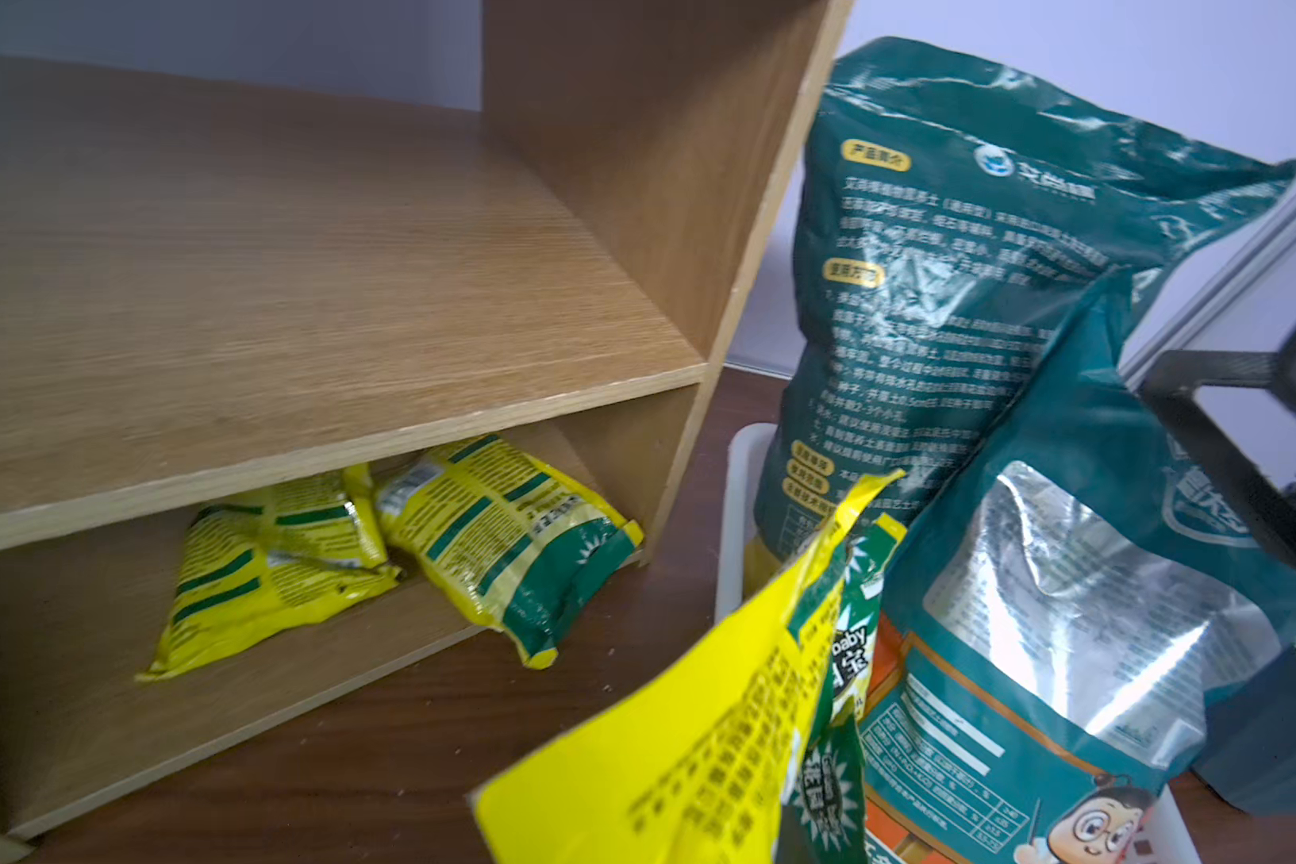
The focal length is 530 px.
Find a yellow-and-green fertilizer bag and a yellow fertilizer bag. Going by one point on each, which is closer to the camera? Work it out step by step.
Yellow-and-green fertilizer bag: pixel (515, 538), depth ≈ 30.8 cm
Yellow fertilizer bag: pixel (251, 591), depth ≈ 25.6 cm
Comparison: 25.6 < 30.8
Closer to the camera: yellow fertilizer bag
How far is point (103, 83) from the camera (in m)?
0.234
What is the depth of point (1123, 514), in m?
0.240
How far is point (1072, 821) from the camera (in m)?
0.238
